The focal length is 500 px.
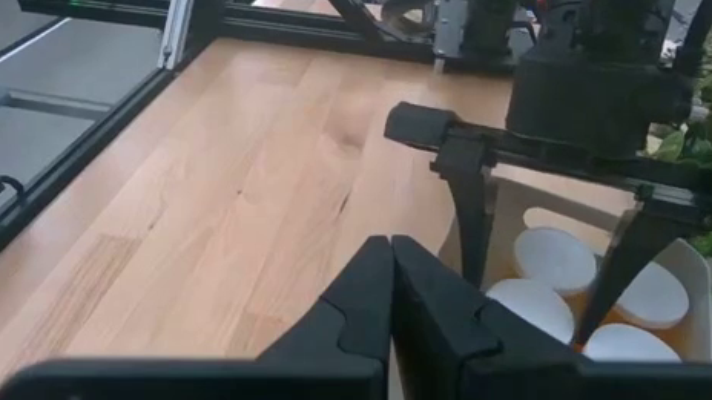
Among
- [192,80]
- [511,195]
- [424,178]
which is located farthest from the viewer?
[192,80]

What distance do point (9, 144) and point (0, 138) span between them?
7.4 centimetres

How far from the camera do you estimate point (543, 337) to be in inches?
2.61

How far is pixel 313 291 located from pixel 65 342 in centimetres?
16.0

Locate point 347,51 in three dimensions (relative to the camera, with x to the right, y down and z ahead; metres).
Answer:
(-0.012, -0.201, 0.670)

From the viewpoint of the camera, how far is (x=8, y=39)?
2.552 metres

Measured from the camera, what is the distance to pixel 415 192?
0.447 meters

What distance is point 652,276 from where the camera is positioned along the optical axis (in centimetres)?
27.6

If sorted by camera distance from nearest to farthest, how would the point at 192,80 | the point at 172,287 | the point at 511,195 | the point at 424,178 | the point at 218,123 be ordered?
1. the point at 511,195
2. the point at 172,287
3. the point at 424,178
4. the point at 218,123
5. the point at 192,80

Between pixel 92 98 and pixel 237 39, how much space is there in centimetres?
174.4

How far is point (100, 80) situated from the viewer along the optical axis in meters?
2.258

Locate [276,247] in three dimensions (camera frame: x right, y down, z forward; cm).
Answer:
(-6.1, 3.6, 38.3)

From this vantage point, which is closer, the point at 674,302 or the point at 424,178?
the point at 674,302

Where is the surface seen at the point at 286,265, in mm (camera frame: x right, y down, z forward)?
(-52, 48, 369)

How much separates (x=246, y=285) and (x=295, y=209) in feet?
0.291

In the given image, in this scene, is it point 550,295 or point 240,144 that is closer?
point 550,295

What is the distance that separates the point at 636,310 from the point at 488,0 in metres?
0.442

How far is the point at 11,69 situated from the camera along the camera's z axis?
7.574 feet

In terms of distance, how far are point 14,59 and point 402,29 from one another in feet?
8.233

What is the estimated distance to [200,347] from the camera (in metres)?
0.314

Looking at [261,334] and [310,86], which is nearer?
[261,334]

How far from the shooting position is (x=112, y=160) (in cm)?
45.3

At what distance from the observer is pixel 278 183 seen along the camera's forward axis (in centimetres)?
44.4
